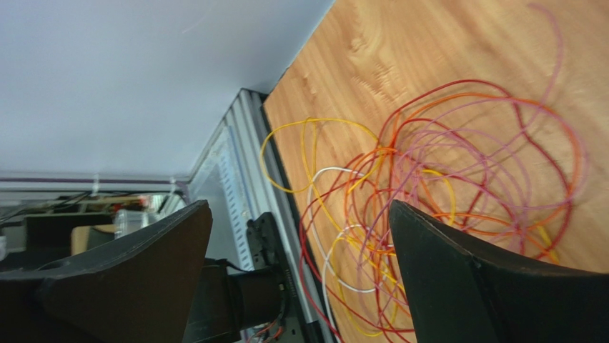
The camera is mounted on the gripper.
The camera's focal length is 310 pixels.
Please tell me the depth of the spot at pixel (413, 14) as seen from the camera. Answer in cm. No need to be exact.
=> 26 centimeters.
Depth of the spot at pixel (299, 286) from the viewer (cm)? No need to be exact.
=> 36 centimeters.
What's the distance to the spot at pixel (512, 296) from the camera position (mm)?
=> 61 millimeters.
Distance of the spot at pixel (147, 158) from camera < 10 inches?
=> No.
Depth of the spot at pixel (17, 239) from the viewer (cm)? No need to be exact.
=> 62 centimeters.
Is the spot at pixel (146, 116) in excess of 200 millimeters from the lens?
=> Yes.
